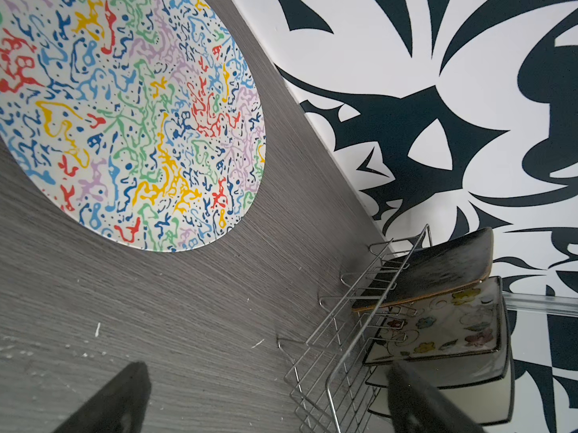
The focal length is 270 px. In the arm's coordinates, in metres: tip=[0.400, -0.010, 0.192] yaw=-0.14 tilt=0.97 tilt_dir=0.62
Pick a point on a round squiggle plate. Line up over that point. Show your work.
Round squiggle plate: pixel (121, 123)
Spot straight below the gripper: (103, 319)
Error right in the image ≈ 0.000 m
Error up in the image ≈ 0.152 m
Image right, in the arm's axes = (cos(yaw), sin(yaw)) = (cos(-0.14), sin(-0.14)) = (0.990, -0.140)
Image up, in the arm's axes = (-sin(yaw), cos(yaw)) = (0.140, 0.990)
Move = error right × image right + error up × image up = 0.000 × (0.990, -0.140) + 0.152 × (0.140, 0.990) = (0.021, 0.150) m
Target = tip + move = (0.400, -0.010) + (0.021, 0.150) = (0.421, 0.140) m
Distance to move = √(0.021² + 0.150²) = 0.151 m
Lined up already (within 0.02 m)? 0.151 ≥ 0.02, so no
